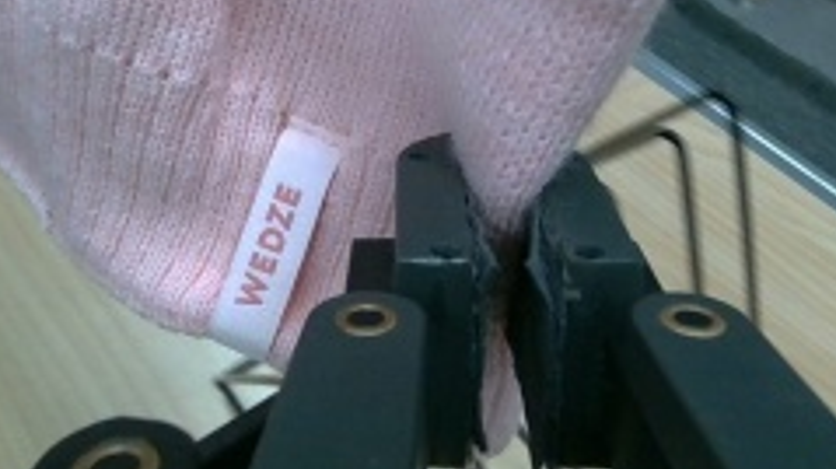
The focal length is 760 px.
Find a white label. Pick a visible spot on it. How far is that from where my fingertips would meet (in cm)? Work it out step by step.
Where the fingertips would meet: at (481, 194), depth ≈ 11.2 cm
White label: at (274, 239), depth ≈ 13.4 cm
Forward = object depth − fingertip depth = 13.4 − 11.2 = 2.2 cm
Right of the fingertips ≈ -3.5 cm
Down from the fingertips ≈ 0.9 cm
Total distance = √(forward² + right² + down²) = √(2.2² + (-3.5)² + 0.9²) = 4.2 cm
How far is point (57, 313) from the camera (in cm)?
36.8
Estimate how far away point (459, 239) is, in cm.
8.2
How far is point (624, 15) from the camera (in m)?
0.082
